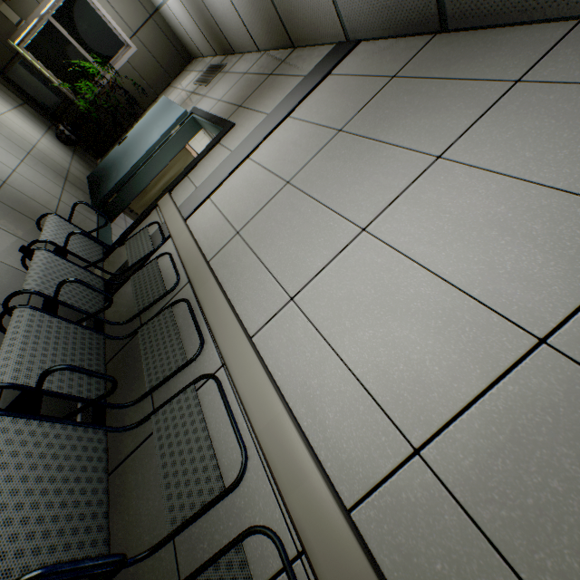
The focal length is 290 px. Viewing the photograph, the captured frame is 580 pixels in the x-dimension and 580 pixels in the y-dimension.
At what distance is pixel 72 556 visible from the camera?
2.94 ft

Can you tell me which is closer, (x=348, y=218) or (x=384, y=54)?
(x=348, y=218)

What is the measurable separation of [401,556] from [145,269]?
2.27 meters

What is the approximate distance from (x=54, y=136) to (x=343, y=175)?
22.4 feet

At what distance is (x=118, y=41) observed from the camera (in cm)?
618

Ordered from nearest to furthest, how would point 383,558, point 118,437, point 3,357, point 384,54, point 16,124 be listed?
point 383,558 → point 3,357 → point 118,437 → point 384,54 → point 16,124

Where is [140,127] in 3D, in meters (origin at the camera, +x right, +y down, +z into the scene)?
(-2.56, -2.79, 4.97)

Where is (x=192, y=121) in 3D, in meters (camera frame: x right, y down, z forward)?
(-1.44, -2.49, 4.30)

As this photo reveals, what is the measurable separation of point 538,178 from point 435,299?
59 centimetres

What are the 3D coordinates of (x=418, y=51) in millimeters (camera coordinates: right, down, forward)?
(846, -1576, 1914)

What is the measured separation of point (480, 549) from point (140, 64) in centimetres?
884

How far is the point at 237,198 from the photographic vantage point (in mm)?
2268

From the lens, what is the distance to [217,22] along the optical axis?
14.0 feet

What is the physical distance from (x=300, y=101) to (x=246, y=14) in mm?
2102

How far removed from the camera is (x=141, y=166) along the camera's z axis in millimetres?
4332

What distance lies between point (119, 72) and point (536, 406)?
8.68m

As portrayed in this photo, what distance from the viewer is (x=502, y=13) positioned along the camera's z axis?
152 cm

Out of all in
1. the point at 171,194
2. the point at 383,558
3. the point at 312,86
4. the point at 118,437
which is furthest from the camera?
the point at 171,194

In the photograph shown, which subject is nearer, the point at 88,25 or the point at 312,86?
the point at 312,86

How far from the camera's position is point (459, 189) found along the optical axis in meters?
1.23

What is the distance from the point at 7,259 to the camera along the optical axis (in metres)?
2.30

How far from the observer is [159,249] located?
8.50ft

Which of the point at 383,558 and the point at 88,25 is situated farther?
the point at 88,25
